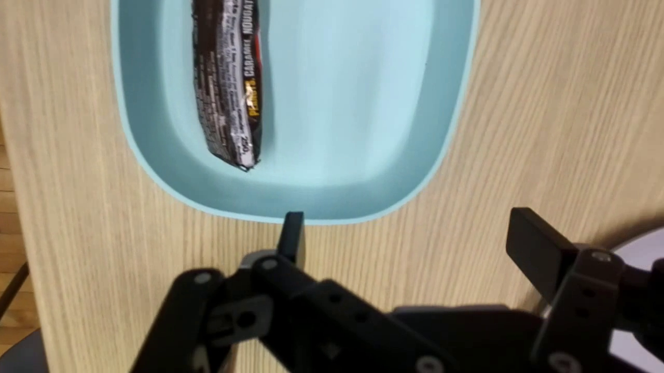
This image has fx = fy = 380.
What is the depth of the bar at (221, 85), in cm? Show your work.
Real size ≈ 3.5 cm
Edges: (194, 86), (261, 84)
Apparent size = √((261 − 194)² + (86 − 84)²) = 67 px
Distance = focal length × real size ÷ apparent size = 380 × 3.5 ÷ 67 = 19.9 cm
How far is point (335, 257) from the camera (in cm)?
27.7
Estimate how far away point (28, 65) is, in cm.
21.2
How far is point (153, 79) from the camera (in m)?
0.216
